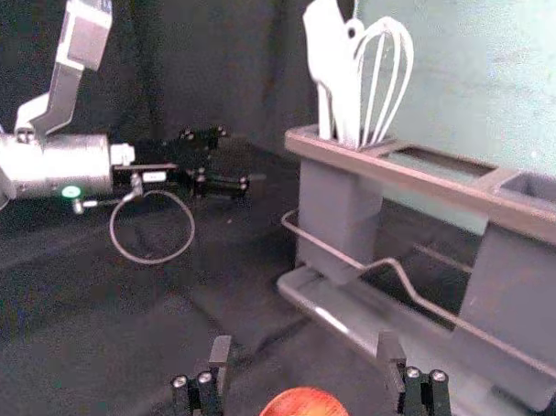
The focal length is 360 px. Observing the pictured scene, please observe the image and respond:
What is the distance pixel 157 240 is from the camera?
1.457ft

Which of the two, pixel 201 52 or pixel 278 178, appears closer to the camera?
pixel 278 178

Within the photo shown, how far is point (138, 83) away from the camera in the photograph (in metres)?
0.721

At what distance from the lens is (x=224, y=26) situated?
0.753m

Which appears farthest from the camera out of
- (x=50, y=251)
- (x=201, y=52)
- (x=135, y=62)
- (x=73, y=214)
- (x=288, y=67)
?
(x=288, y=67)

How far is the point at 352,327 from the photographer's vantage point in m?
0.312

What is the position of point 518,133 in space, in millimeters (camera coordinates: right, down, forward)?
(443, -136, 656)

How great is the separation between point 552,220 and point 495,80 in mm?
618

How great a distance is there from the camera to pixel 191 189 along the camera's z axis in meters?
0.369

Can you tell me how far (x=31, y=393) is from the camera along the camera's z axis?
0.868ft

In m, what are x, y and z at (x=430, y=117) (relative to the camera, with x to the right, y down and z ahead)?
(0.330, -0.196, 0.775)

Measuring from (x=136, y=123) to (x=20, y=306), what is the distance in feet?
1.615

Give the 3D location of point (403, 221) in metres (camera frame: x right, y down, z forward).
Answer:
(0.177, 0.020, 0.508)

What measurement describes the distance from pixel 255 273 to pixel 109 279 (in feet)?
0.505

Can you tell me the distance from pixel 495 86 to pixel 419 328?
563 millimetres

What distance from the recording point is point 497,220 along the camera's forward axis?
0.598 ft

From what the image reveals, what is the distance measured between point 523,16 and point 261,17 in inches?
19.11

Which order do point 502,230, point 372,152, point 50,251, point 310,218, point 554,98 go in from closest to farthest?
1. point 502,230
2. point 372,152
3. point 310,218
4. point 50,251
5. point 554,98

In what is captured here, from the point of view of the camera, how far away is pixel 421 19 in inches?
28.78

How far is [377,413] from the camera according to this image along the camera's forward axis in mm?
249

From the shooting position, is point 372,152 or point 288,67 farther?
point 288,67

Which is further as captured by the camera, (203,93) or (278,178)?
(203,93)

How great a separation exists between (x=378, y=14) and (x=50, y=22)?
64.7 cm
